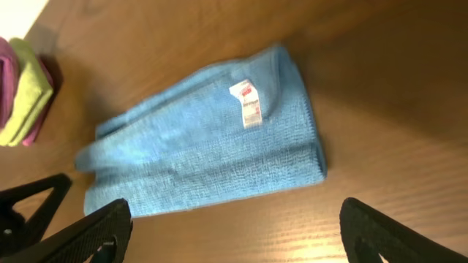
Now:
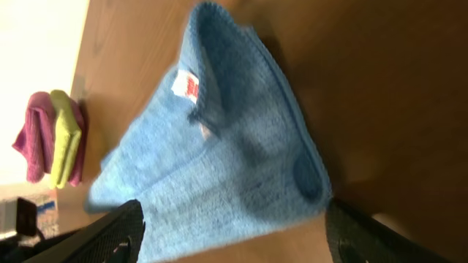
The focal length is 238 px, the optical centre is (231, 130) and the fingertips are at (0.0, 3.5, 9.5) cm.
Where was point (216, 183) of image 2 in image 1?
[249, 158]
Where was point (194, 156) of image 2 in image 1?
[228, 137]
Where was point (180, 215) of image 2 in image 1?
[213, 177]
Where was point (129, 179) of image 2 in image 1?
[150, 146]
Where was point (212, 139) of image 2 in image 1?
[252, 128]
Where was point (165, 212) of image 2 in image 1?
[189, 175]
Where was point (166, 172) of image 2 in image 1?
[193, 145]
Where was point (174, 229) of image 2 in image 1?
[205, 187]
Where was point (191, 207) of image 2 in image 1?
[224, 172]
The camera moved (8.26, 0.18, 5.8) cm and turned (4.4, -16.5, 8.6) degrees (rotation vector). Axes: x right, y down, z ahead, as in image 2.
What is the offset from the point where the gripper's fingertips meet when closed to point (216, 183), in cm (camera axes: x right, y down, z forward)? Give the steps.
Same point in image 1: (249, 158)
Lens distortion: small
Without the rotation = (249, 158) rotated by (-4.4, 16.5, -8.6) degrees = (328, 171)
Disparity in x = 328 - 216 = 112 px
Pixels from centre = 328 - 231 = 97 px
Depth = (focal length * move right - pixels from centre * move ahead) / disparity = (238 * 8.26 - 97 * 5.8) / 112 = (1965.88 - 562.6) / 112 = 1403.28 / 112 = 12.5 cm
Right of the camera = (x - centre x) * depth / focal length = (216 - 231) * 12.5 / 238 = -0.8 cm
Down from the camera = (y - centre y) * depth / focal length = (183 - 130) * 12.5 / 238 = 2.8 cm
Offset = (right, down, depth) - fingertips = (-0.8, 2.8, 12.5) - (0.0, 3.5, 9.5) = (-0.8, -0.7, 3.0) cm
Between the fingers? no
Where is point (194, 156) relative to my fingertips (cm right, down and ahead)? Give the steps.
Same point in image 1: (228, 137)
Lens distortion: small
Without the rotation = (228, 137) rotated by (-4.4, 16.5, -8.6) degrees = (301, 151)
Disparity in x = 301 - 194 = 107 px
Pixels from centre = 301 - 231 = 70 px
Depth = (focal length * move right - pixels from centre * move ahead) / disparity = (238 * 8.26 - 70 * 5.8) / 107 = (1965.88 - 406) / 107 = 1559.88 / 107 = 14.6 cm
Right of the camera = (x - centre x) * depth / focal length = (194 - 231) * 14.6 / 238 = -2.3 cm
Down from the camera = (y - centre y) * depth / focal length = (156 - 130) * 14.6 / 238 = 1.6 cm
Offset = (right, down, depth) - fingertips = (-2.3, 1.6, 14.6) - (0.0, 3.5, 9.5) = (-2.3, -1.9, 5.1) cm
Between the fingers? no
